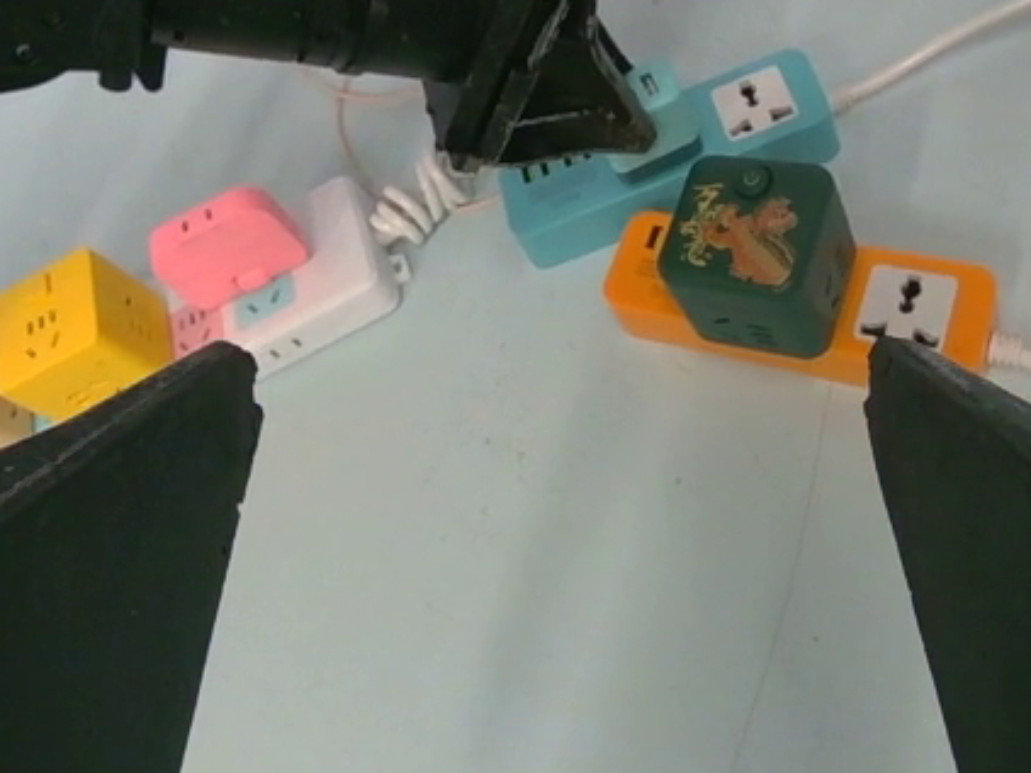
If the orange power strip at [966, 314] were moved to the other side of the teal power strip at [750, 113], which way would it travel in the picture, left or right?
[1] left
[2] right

[1] left

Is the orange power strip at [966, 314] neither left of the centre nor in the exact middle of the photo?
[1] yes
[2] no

[1] yes

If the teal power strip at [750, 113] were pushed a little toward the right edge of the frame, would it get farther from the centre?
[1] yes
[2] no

[1] yes

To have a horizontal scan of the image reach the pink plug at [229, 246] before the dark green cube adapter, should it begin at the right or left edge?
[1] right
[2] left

[2] left

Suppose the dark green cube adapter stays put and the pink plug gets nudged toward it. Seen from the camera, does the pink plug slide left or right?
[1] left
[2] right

[2] right

